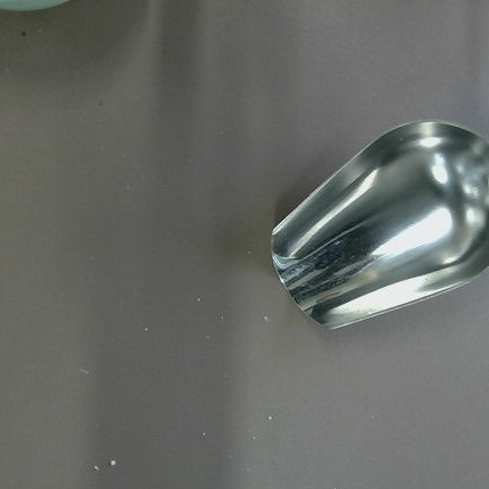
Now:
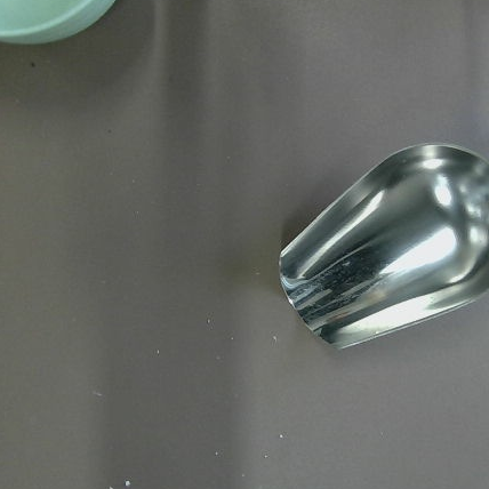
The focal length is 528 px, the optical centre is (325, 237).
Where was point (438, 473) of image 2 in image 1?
[428, 458]
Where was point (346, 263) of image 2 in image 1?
[339, 243]
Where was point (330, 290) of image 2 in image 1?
[322, 270]
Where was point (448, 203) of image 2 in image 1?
[444, 183]
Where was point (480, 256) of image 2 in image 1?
[476, 237]
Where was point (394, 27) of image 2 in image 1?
[394, 3]
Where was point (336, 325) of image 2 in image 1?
[327, 305]
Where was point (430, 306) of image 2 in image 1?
[423, 288]
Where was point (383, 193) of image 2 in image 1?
[378, 172]
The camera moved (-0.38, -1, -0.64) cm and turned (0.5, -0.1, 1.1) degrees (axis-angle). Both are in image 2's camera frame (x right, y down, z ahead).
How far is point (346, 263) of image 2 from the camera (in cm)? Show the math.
Same point in image 1: (339, 243)
Lens distortion: small
Without the rotation = (339, 243) rotated by (-0.5, 0.1, -1.1) degrees = (340, 247)
Disparity in y = 247 - 263 = -16 px
Pixels from centre = 247 - 237 = 10 px
Depth = (focal length * move down - pixels from centre * move ahead) / disparity = (528 * (-1) - 10 * (-0.64)) / (-16) = (-528 - (-6.4)) / (-16) = -521.6 / (-16) = 32.6 cm
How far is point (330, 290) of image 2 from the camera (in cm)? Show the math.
Same point in image 1: (322, 270)
Lens distortion: small
Without the rotation = (322, 270) rotated by (-0.5, 0.1, -1.1) degrees = (324, 275)
Disparity in y = 275 - 290 = -15 px
Pixels from centre = 275 - 237 = 38 px
Depth = (focal length * move down - pixels from centre * move ahead) / disparity = (528 * (-1) - 38 * (-0.64)) / (-15) = (-528 - (-24.32)) / (-15) = -503.68 / (-15) = 33.6 cm
